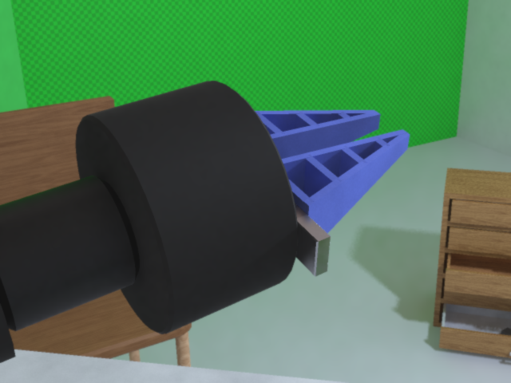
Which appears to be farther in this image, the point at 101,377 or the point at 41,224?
the point at 101,377

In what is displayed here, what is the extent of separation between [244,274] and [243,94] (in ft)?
9.812

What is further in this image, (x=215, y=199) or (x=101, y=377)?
(x=101, y=377)

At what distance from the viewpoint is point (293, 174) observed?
273 mm

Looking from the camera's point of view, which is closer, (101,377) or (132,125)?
(132,125)

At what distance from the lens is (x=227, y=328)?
224.4 cm

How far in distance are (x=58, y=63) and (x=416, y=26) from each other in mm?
1800

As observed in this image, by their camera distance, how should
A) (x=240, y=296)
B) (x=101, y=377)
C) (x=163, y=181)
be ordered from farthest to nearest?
(x=101, y=377) → (x=240, y=296) → (x=163, y=181)

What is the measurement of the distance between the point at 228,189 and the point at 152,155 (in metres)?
0.027

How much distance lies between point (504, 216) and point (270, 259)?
1903 millimetres

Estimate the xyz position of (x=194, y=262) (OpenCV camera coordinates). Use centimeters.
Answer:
(-2.0, 2.3, 22.4)

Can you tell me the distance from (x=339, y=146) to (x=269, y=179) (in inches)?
2.30

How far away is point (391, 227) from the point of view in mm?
2885

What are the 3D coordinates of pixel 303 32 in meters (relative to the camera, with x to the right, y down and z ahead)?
(0.219, -0.734, 3.233)

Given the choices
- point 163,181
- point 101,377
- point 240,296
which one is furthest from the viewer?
point 101,377

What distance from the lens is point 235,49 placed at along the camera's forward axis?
309.8 cm

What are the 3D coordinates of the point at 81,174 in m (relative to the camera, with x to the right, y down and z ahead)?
(-0.069, -0.007, 0.277)

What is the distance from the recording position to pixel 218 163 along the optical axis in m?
0.228

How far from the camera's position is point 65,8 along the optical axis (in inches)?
106.05

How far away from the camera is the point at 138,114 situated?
23.6cm

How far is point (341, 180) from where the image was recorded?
261 millimetres

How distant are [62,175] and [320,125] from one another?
1422 millimetres

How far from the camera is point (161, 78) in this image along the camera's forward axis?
2976 millimetres
